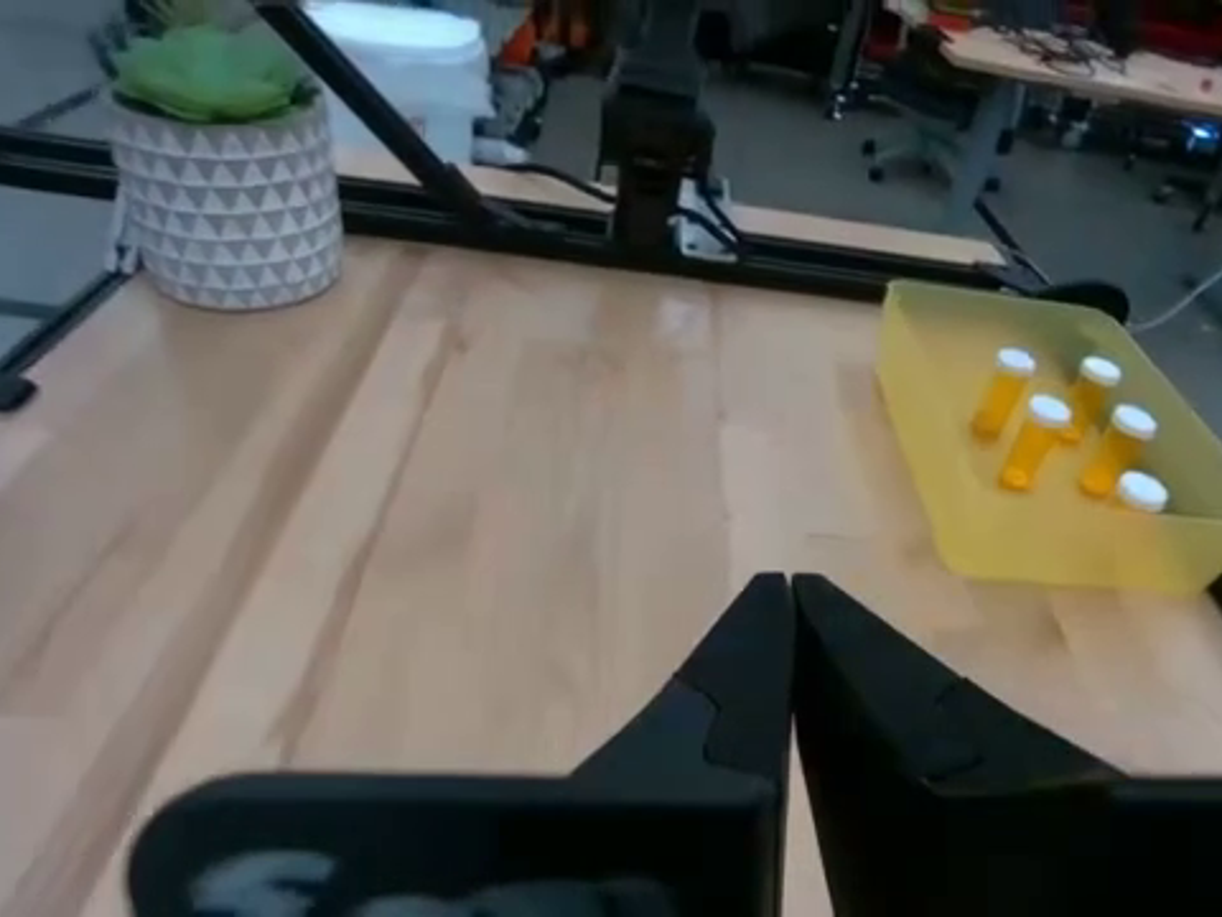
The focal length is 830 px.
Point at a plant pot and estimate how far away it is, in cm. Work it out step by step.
Location: (230, 194)
Opposite edges: (225, 127), (228, 310)
Span in pixels = sqrt((228 - 225)^2 + (310 - 127)^2) = 183 px
True span ≈ 12.1 cm
Distance from the camera = focal length * true span / span in pixels = 830 * 12.1 / 183 = 54.9 cm
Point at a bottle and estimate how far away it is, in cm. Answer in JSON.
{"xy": [1050, 411], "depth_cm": 51.7}
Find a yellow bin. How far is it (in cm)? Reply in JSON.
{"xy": [1045, 536], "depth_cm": 45.5}
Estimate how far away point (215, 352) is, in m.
0.525
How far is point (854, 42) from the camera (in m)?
3.771
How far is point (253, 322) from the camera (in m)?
0.559
